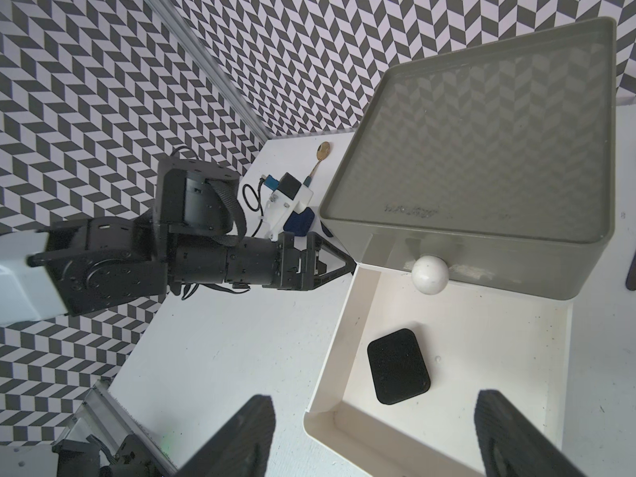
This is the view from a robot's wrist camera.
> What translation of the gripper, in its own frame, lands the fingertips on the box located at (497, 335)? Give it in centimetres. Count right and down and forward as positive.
[13.2, 10.0, 14.0]
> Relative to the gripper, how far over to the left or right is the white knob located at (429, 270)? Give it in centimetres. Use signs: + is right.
4.6
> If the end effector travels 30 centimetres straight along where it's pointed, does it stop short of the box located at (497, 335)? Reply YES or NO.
NO.
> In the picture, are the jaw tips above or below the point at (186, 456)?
Above.
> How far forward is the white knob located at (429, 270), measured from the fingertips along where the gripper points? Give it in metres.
0.105
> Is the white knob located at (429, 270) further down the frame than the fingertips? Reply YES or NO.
NO.
